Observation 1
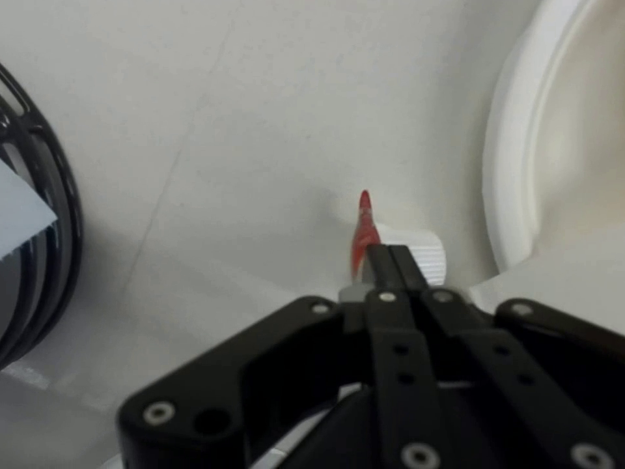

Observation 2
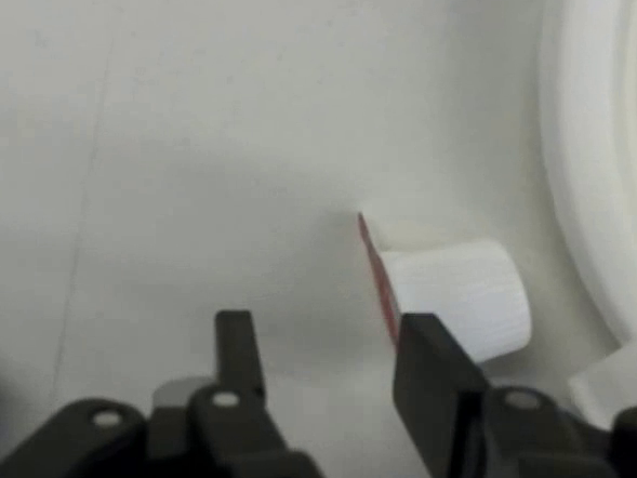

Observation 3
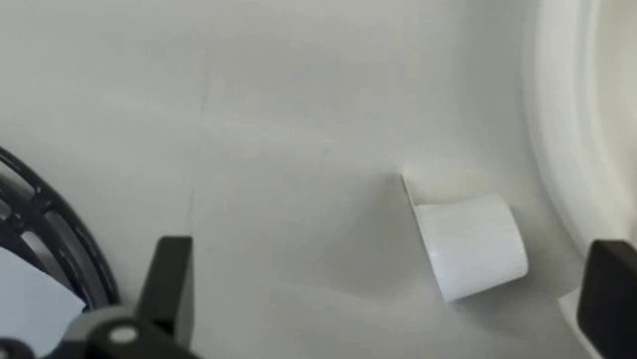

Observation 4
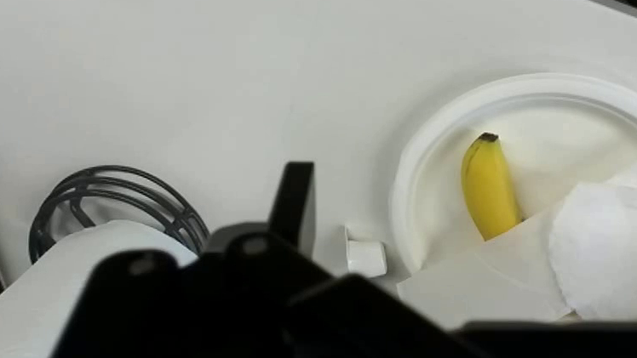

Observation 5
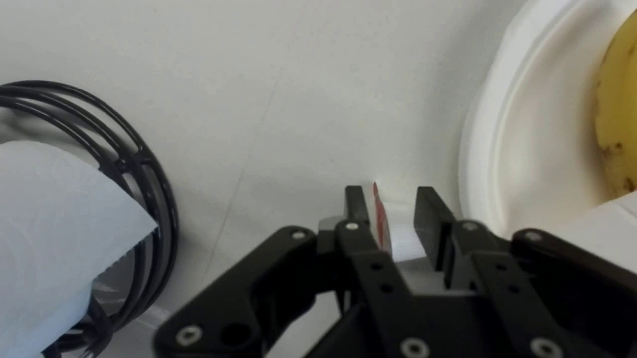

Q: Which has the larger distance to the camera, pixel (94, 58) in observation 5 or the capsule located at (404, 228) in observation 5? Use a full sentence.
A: Between the capsule located at (404, 228) in observation 5 and pixel (94, 58) in observation 5, the one that lies farther from the camera is pixel (94, 58) in observation 5.
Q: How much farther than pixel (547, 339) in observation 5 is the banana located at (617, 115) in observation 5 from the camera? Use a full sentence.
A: Taking pixel (547, 339) in observation 5 as the reference, the banana located at (617, 115) in observation 5 is farther away by 0.087m.
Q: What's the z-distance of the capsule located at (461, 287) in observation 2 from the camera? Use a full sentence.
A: The picture puts the capsule located at (461, 287) in observation 2 at a depth of 0.187m.
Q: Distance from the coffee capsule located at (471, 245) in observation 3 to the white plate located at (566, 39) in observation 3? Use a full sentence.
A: Measured point to point, the white plate located at (566, 39) in observation 3 and the coffee capsule located at (471, 245) in observation 3 are 0.065m apart.
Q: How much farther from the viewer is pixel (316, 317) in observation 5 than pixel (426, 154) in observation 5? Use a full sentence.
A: The offset in depth of pixel (316, 317) in observation 5 relative to pixel (426, 154) in observation 5 is 0.035m.
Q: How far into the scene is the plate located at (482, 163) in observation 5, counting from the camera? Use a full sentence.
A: From the lens, the plate located at (482, 163) in observation 5 is about 0.175m away.
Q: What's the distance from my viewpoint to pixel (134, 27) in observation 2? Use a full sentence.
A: Pixel (134, 27) in observation 2 is at a depth of 0.198m.
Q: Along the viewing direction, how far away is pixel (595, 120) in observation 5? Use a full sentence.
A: The distance between the lens and pixel (595, 120) in observation 5 is 0.167m.
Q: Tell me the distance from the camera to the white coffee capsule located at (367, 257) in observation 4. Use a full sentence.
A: From where the picture was taken, the white coffee capsule located at (367, 257) in observation 4 is about 0.500m away.
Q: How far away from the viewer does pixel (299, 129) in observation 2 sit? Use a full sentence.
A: The depth of pixel (299, 129) in observation 2 is 0.202m.
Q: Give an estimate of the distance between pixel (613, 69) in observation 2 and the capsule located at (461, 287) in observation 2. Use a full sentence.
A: The direct distance between pixel (613, 69) in observation 2 and the capsule located at (461, 287) in observation 2 works out to 0.053m.
